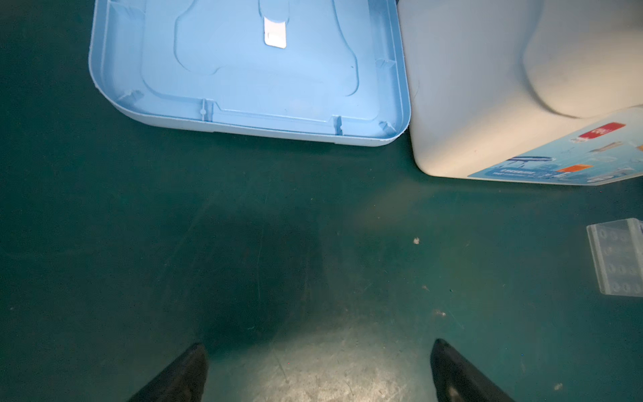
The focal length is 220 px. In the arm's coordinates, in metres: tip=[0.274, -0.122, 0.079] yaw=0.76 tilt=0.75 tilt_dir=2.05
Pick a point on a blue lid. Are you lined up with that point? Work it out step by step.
Blue lid: pixel (284, 69)
Where the gripper would land, going straight down: (291, 315)
Gap right in the image ≈ -0.012 m
Gap up in the image ≈ 0.183 m
Image right, in the arm's axes = (cos(yaw), sin(yaw)) = (cos(0.76), sin(0.76)) = (0.725, 0.689)
Image up, in the arm's axes = (-sin(yaw), cos(yaw)) = (-0.689, 0.725)
Move = gap right × image right + gap up × image up = -0.012 × (0.725, 0.689) + 0.183 × (-0.689, 0.725) = (-0.135, 0.124) m
New position = tip + move = (0.274, -0.122) + (-0.135, 0.124) = (0.139, 0.002) m
Length of the move = √((-0.135)² + 0.124²) = 0.183 m
Lined up (within 0.02 m)? 0.183 ≥ 0.02, so no
